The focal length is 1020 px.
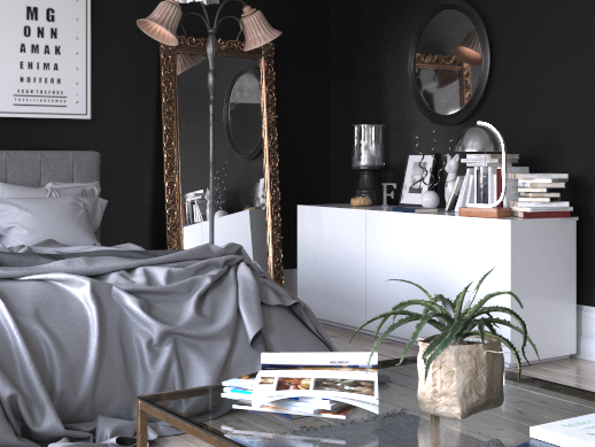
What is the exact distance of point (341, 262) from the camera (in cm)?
742

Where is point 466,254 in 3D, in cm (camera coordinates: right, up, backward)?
(104, -19, -622)

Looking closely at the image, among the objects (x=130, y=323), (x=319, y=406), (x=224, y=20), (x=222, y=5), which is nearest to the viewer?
(x=319, y=406)

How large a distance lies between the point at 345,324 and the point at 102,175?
2098mm

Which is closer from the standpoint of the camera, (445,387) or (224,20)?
(445,387)

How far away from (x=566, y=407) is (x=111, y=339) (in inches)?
102

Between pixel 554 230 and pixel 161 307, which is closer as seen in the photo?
pixel 161 307

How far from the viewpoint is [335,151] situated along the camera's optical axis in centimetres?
862

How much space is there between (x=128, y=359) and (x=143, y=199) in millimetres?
3139

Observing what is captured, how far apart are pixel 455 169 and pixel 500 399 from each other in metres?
4.21

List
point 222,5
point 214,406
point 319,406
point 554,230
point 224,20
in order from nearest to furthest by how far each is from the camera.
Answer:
point 319,406, point 214,406, point 554,230, point 222,5, point 224,20

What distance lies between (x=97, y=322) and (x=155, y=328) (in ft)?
0.87

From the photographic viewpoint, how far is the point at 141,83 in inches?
306

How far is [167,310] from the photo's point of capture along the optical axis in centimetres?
500

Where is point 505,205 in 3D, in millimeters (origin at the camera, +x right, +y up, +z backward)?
(1313, 114, -6342)

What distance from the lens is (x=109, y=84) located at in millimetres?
7651

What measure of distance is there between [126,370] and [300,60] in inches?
169

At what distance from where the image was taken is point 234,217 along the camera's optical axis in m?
8.09

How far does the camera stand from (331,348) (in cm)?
545

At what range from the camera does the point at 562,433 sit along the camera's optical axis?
2.30 m

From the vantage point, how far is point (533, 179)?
6.10 metres

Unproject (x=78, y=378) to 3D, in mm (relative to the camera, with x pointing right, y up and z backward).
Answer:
(-955, -677, -4640)

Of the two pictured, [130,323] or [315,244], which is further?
[315,244]
